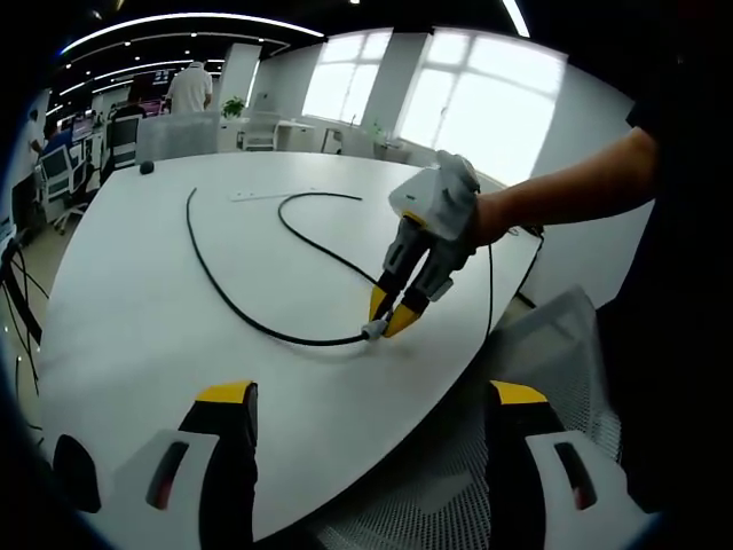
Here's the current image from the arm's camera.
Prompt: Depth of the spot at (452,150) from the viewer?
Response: 243 centimetres.

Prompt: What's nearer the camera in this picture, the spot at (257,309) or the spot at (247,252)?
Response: The spot at (257,309).

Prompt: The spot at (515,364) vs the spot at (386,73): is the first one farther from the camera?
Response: No.

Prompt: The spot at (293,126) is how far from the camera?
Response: 291 centimetres.

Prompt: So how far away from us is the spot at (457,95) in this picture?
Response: 213 centimetres.

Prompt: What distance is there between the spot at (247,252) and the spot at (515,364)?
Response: 46 centimetres.

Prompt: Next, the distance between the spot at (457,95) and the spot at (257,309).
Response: 310 centimetres.

